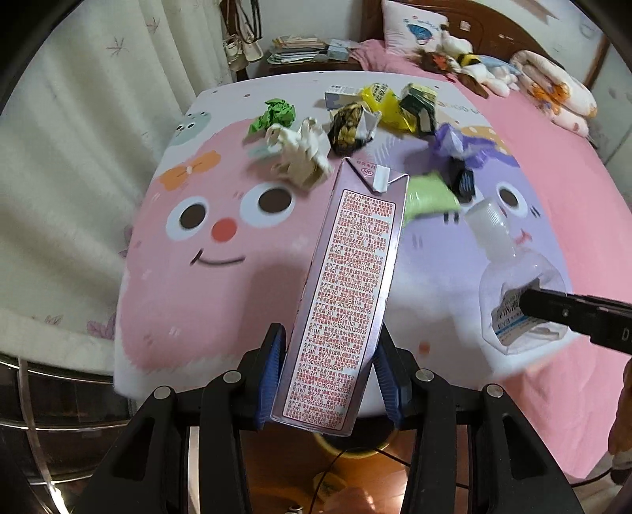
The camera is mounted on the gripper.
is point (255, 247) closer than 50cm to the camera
Yep
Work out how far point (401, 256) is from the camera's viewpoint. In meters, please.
0.240
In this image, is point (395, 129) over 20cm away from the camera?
Yep
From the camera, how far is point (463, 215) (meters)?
0.260
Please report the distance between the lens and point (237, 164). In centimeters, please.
30.2
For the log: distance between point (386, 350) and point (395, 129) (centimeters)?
36.0
